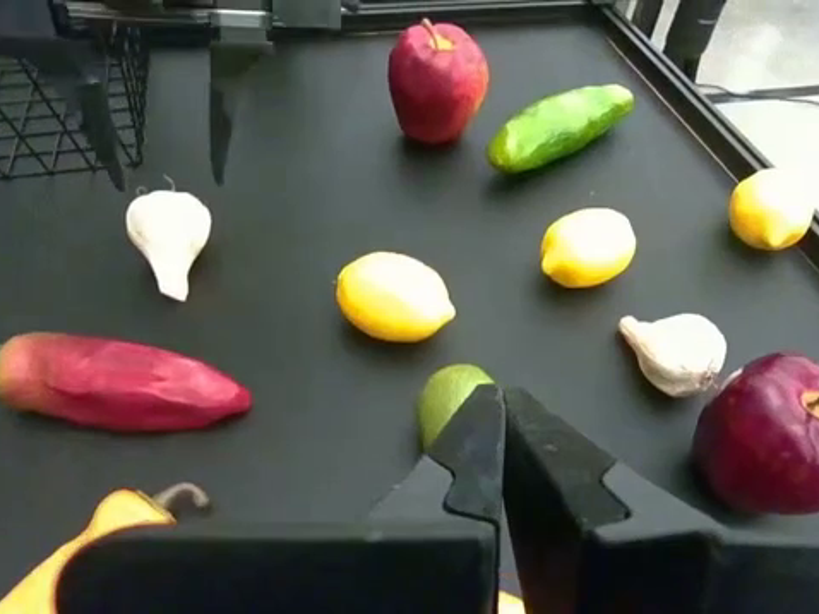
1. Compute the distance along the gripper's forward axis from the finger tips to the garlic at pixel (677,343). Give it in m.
approximately 0.190 meters
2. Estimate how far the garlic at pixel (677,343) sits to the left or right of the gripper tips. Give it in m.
right: 0.115 meters
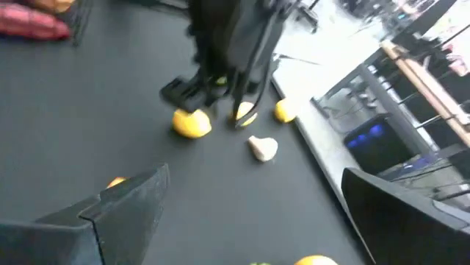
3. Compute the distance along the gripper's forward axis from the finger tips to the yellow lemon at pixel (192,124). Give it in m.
approximately 0.307 meters
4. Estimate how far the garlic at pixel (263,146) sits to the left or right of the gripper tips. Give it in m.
right: 0.045 meters
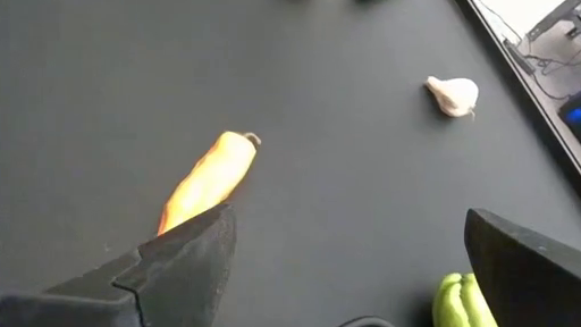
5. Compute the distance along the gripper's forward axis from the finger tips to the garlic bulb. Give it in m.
approximately 0.351 meters
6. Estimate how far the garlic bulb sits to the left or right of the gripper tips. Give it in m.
right: 0.150 meters
